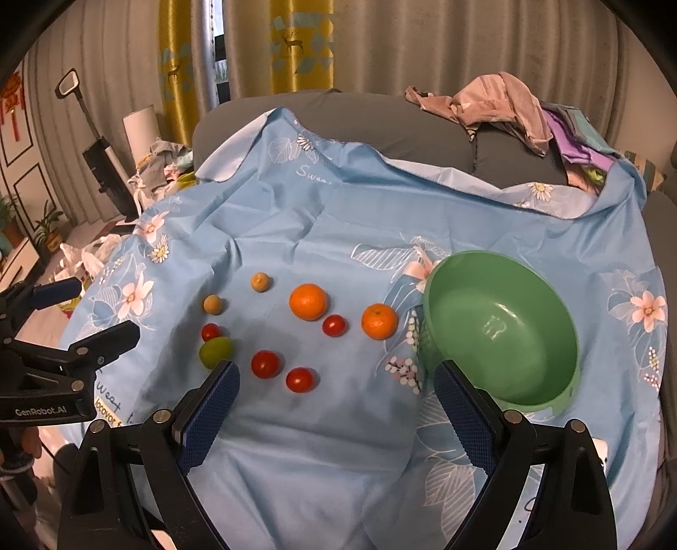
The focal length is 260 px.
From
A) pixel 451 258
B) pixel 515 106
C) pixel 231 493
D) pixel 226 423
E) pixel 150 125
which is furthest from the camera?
pixel 150 125

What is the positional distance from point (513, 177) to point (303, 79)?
0.815 meters

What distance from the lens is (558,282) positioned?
372 mm

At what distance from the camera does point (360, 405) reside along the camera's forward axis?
24.7cm

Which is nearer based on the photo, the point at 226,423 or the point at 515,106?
the point at 226,423

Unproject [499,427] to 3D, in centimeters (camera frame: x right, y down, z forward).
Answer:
(5.1, 4.3, 6.2)

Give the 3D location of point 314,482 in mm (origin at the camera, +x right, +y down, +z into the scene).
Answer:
(-21, 178, 192)

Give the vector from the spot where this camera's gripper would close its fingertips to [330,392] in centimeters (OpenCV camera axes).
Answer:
(-0.8, 7.2, 13.2)

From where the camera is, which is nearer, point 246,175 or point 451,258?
point 451,258

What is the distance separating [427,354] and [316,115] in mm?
565

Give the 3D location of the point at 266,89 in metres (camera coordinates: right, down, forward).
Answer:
(-0.291, -0.822, 0.810)

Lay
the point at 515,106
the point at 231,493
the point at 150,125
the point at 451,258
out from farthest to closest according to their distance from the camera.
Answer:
the point at 150,125 > the point at 515,106 > the point at 451,258 > the point at 231,493

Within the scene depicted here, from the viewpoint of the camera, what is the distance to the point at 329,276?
36.9cm

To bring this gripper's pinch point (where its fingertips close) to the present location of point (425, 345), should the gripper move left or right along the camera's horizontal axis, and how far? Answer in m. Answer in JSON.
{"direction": "right", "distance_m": 0.085}

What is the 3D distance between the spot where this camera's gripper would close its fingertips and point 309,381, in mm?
140

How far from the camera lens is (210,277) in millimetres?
337

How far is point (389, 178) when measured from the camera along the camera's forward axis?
0.552 m

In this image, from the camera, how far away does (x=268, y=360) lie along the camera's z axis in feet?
0.864

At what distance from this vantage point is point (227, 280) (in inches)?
14.56

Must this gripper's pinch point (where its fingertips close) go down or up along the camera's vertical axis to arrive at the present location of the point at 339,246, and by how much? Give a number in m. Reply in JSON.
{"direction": "up", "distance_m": 0.099}

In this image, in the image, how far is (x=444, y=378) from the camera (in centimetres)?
9.9

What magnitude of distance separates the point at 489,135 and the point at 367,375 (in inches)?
23.92

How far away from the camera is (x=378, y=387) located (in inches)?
9.92

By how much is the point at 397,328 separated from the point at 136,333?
0.853 feet

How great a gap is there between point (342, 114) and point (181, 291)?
0.515 meters

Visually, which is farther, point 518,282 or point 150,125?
point 150,125

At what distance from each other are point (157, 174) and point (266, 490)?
2.704 feet
